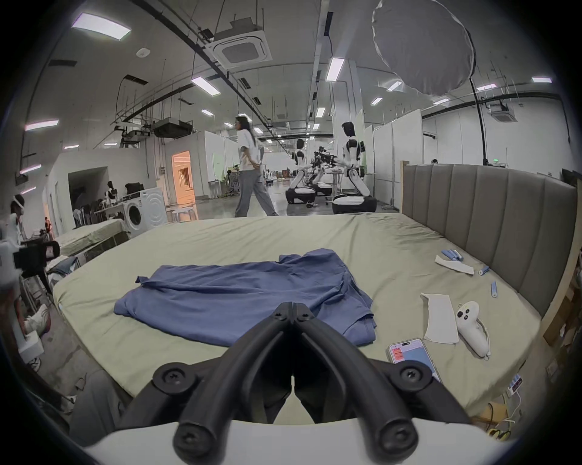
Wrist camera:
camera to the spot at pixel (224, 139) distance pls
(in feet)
around 24.3 ft
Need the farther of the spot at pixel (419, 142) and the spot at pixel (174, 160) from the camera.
the spot at pixel (174, 160)
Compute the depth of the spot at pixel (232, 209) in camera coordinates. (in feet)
around 15.0 ft
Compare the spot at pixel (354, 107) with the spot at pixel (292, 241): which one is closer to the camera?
the spot at pixel (292, 241)
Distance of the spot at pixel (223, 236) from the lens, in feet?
around 2.8 ft
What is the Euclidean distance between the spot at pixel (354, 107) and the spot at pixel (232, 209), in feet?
around 18.3 ft
